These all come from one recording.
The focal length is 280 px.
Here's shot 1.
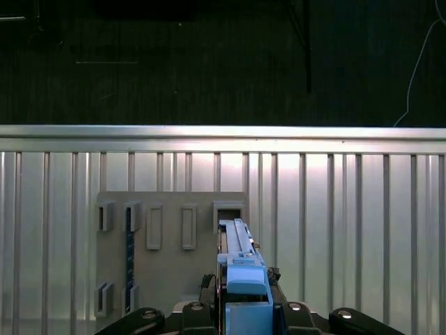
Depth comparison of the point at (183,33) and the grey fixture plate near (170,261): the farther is the point at (183,33).
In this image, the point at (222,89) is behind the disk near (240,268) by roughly 1065 millimetres.
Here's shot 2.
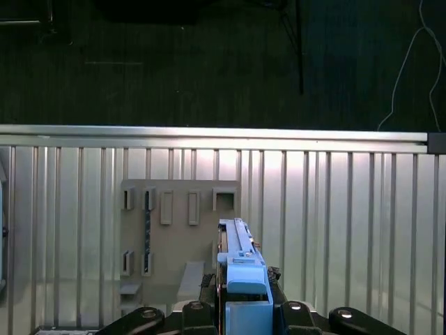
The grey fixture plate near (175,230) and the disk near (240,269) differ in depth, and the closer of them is the disk.
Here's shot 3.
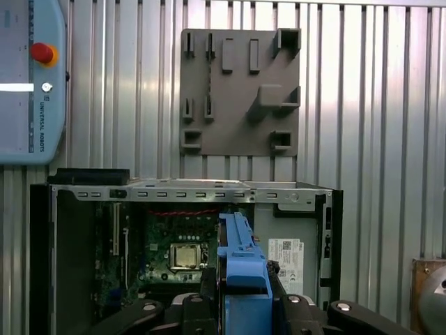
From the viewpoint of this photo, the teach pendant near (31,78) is 440 millimetres away.
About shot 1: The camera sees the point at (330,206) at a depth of 386 millimetres.
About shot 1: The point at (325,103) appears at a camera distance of 1214 millimetres.
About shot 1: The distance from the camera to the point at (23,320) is 377 millimetres.
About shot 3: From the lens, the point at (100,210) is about 467 millimetres away.
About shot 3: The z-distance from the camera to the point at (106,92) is 479 millimetres.
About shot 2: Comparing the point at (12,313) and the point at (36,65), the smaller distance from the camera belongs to the point at (12,313).
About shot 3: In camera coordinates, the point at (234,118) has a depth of 477 millimetres.
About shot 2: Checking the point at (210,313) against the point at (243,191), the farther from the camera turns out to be the point at (243,191).
